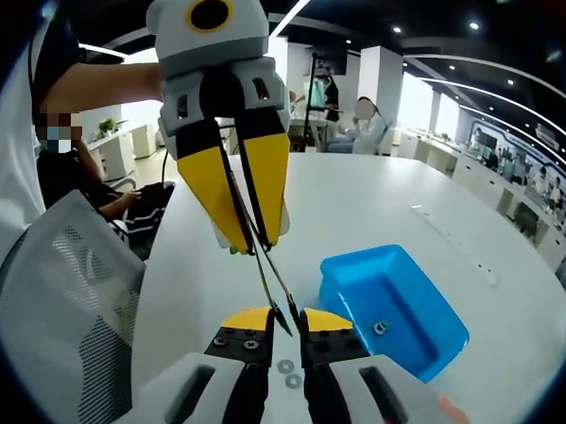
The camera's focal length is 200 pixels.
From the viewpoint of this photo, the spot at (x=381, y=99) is 323 centimetres away.
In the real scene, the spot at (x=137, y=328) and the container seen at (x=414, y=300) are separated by 34 centimetres, point to point.
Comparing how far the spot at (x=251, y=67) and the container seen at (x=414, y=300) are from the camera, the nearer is the spot at (x=251, y=67).
